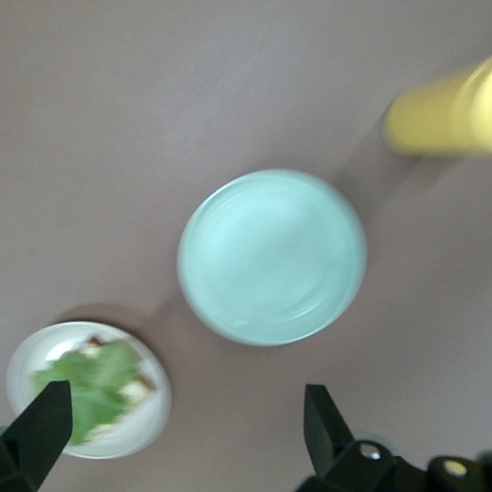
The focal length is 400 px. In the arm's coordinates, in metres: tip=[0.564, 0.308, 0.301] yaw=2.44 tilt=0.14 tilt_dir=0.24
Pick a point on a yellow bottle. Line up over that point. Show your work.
Yellow bottle: at (483, 110)
Where the gripper would land: (227, 239)
Error right in the picture ≈ 0.174 m
Error up in the picture ≈ 0.124 m
Picture right, in the arm's axes = (cos(yaw), sin(yaw)) = (cos(2.44), sin(2.44)) = (-0.764, 0.645)
Picture up, in the arm's axes = (-sin(yaw), cos(yaw)) = (-0.645, -0.764)
Move = error right × picture right + error up × picture up = 0.174 × (-0.764, 0.645) + 0.124 × (-0.645, -0.764) = (-0.213, 0.017) m
Goal = tip + move = (0.564, 0.308) + (-0.213, 0.017) = (0.351, 0.325) m
Length of the move = √((-0.213)² + 0.017²) = 0.214 m
Lined up already (within 0.02 m)? 0.214 ≥ 0.02, so no
